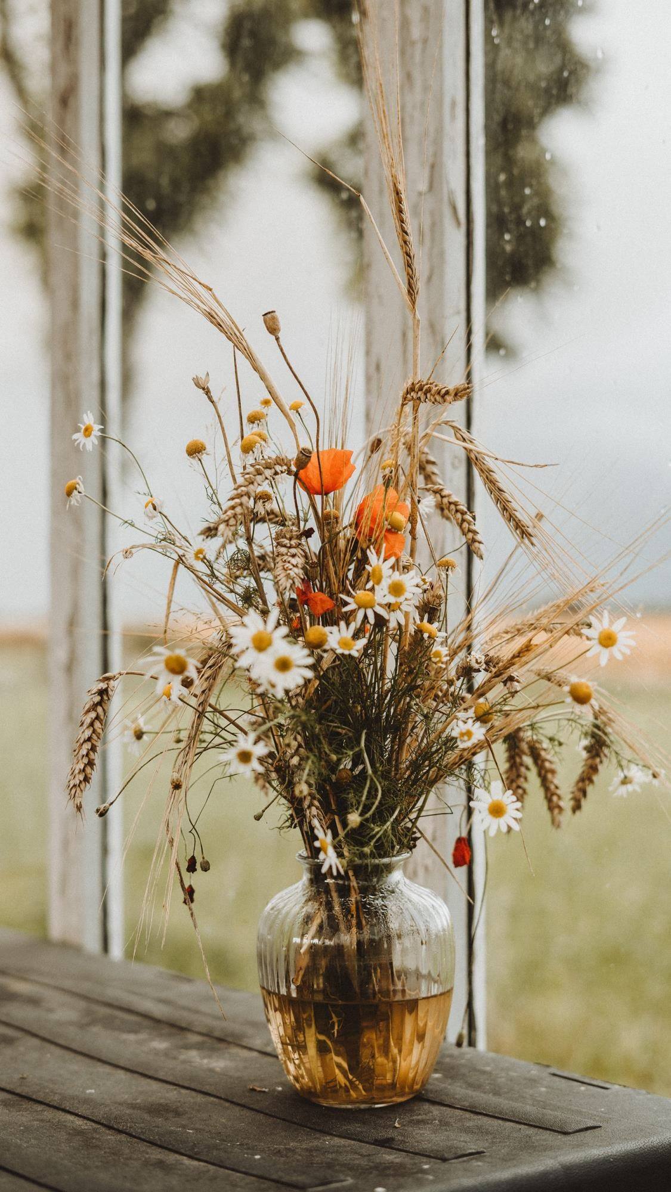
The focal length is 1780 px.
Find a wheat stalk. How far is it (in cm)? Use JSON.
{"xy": [90, 738], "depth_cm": 109.7}
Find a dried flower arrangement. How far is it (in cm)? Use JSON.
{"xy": [349, 609], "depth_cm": 112.8}
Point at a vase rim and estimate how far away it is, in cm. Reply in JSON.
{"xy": [355, 863], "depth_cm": 115.1}
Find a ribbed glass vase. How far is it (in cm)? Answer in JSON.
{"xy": [356, 982], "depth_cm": 113.9}
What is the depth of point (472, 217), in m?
1.457
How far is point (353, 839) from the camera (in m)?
1.145
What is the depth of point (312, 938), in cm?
115.1
